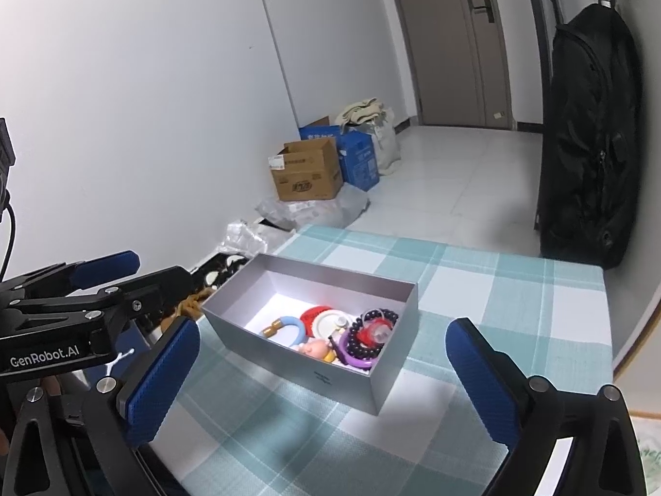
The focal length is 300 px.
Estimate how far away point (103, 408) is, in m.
0.049
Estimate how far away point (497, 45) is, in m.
1.644
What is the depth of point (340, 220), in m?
1.235
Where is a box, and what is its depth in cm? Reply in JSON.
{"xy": [306, 170], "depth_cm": 120.9}
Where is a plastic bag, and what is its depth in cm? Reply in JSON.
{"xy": [339, 212], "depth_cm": 122.6}
